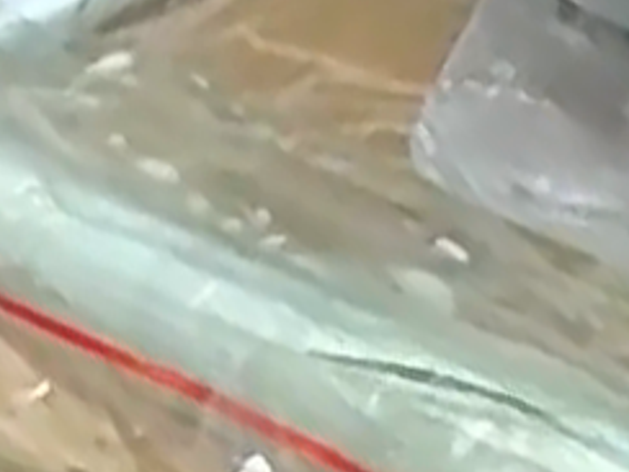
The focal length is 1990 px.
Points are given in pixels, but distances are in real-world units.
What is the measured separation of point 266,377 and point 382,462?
0.88 inches

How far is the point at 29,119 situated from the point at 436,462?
12.3cm

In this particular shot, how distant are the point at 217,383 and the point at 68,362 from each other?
0.030m

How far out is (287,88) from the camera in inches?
14.14

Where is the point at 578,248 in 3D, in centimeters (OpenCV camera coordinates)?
(4.0, 0.2, 29.9)

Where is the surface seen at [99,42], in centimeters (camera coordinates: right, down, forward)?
(-4.1, -3.7, 37.8)

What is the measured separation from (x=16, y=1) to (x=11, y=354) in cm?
10.7

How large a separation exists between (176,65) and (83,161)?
56 mm

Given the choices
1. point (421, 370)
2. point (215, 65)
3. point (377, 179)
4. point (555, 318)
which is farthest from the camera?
point (215, 65)

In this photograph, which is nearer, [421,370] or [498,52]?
[421,370]

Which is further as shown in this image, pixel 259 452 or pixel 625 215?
pixel 625 215

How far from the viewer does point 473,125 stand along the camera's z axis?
12.36 inches

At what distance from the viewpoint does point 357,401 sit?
0.245 metres

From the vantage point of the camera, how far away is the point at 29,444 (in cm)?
27.2

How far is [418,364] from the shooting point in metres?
0.245

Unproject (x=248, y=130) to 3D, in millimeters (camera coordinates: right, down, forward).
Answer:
(-11, -18, 338)

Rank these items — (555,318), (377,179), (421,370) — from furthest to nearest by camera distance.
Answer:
(377,179)
(555,318)
(421,370)

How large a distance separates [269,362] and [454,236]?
5.6 centimetres

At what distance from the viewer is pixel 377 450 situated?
240 mm

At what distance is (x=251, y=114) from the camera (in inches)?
13.58

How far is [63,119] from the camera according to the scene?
336 millimetres

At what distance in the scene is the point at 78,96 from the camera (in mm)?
348

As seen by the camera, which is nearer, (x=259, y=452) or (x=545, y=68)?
(x=259, y=452)
